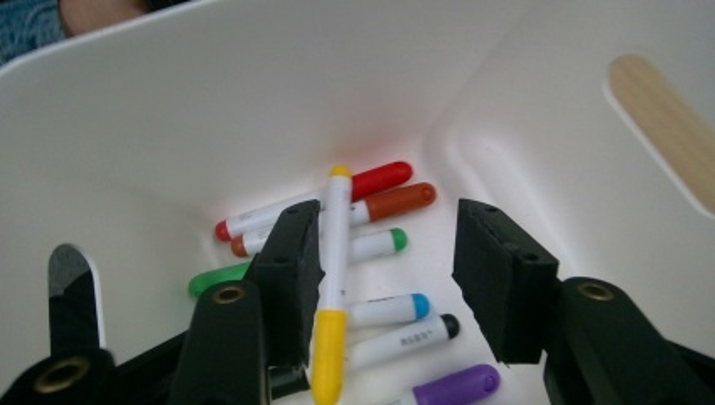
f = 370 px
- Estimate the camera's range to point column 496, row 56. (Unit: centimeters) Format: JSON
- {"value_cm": 20.0}
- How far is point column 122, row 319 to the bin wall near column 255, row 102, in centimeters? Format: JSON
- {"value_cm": 11.3}
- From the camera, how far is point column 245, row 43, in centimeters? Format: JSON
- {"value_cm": 14.7}
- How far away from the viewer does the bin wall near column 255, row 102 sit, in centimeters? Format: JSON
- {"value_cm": 17.5}
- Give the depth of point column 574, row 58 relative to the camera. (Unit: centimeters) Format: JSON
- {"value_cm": 18.0}
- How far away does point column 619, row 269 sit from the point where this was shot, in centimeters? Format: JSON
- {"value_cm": 19.6}
